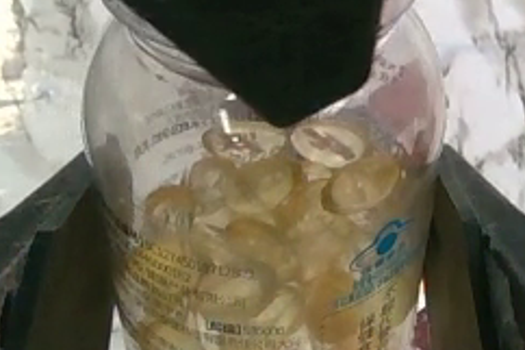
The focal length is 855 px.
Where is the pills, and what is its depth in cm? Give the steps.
Location: (259, 342)
Opposite edges: (97, 177), (437, 154)
Apparent size = sqrt((437 - 97)**2 + (177 - 154)**2) = 341 px
Real size ~ 4.7 cm
Depth = focal length * real size / apparent size = 855 * 4.7 / 341 = 11.8 cm
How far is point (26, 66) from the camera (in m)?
0.33
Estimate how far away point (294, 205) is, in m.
0.10
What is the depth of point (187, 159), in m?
0.10
